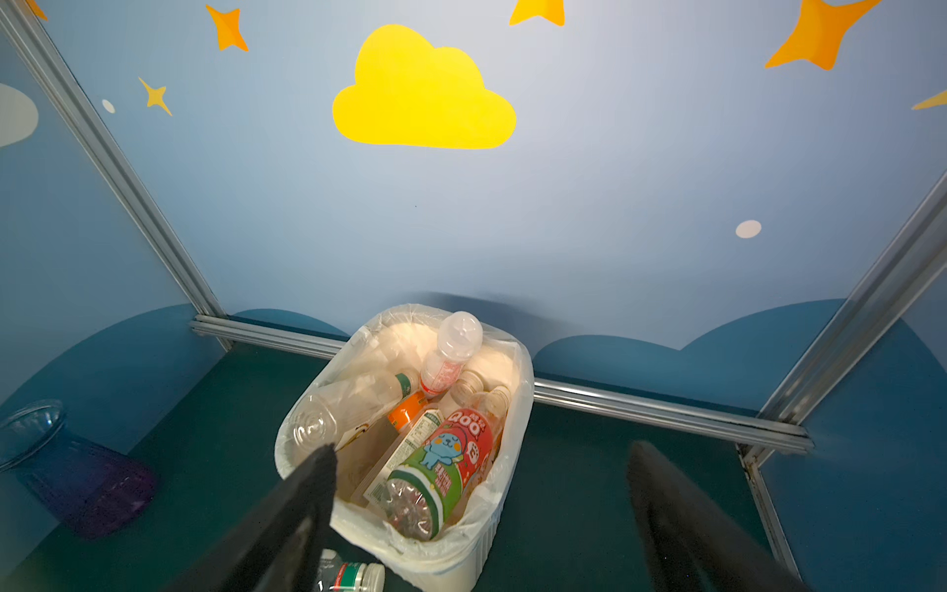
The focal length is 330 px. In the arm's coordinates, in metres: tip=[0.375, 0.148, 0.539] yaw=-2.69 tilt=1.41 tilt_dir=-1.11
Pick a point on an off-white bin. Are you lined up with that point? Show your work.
Off-white bin: pixel (442, 566)
Spot straight below the gripper: below the picture
Offset right in the picture ≈ -0.041 m
Offset up in the picture ≈ 0.044 m
Picture right, in the arm's axes = (cos(yaw), sin(yaw)) = (cos(-2.69), sin(-2.69)) = (-0.900, -0.436)
Picture up, in the arm's axes = (-sin(yaw), cos(yaw)) = (0.436, -0.900)
Move = offset right × picture right + offset up × picture up = -0.041 × (-0.900, -0.436) + 0.044 × (0.436, -0.900) = (0.056, -0.022) m
Goal = tip + move = (0.375, 0.148) + (0.056, -0.022) = (0.431, 0.126) m
Length of the move = √(0.056² + (-0.022)²) = 0.060 m
Lined up (within 0.02 m)? 0.060 ≥ 0.02, so no
